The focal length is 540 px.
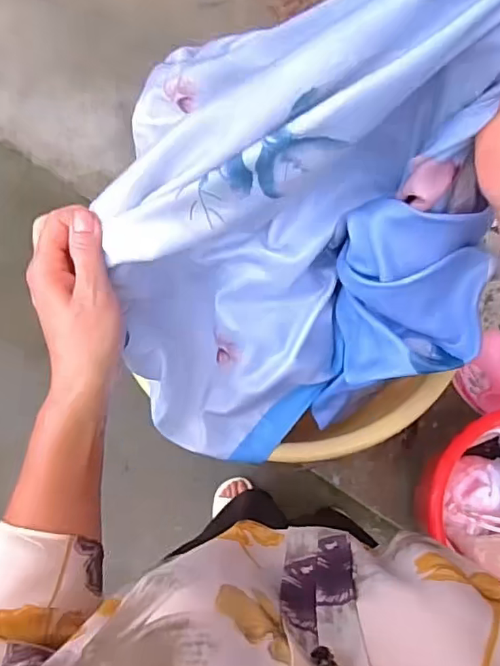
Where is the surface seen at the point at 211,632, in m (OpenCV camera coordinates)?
(-0.020, 0.153, 0.262)

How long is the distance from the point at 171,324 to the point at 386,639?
294mm

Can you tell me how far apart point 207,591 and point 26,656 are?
4.81 inches

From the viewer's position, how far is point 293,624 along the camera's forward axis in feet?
0.987

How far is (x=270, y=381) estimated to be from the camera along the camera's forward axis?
1.573ft

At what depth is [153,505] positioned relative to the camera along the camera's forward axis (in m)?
1.401

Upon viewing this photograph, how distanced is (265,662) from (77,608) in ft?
0.612

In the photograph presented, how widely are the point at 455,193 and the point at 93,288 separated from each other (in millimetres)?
245

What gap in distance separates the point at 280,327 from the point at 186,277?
92 millimetres

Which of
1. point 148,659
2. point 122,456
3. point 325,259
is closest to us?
point 148,659

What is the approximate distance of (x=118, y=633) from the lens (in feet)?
0.867

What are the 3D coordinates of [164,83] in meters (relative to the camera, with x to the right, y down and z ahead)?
(-0.076, -0.219, 0.497)

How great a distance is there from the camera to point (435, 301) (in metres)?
0.389

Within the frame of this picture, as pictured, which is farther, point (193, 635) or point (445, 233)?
point (445, 233)

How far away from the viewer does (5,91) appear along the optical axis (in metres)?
1.783

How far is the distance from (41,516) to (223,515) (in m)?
0.944

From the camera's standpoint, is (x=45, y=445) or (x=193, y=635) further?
(x=45, y=445)

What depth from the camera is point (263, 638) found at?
0.270m

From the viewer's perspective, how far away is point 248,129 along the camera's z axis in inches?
12.10

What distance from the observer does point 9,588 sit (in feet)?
1.193

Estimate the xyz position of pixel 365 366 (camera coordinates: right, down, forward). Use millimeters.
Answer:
(89, 27, 415)

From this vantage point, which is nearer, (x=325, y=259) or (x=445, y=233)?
(x=445, y=233)

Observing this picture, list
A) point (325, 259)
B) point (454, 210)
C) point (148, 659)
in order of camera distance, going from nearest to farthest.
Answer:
point (148, 659), point (454, 210), point (325, 259)
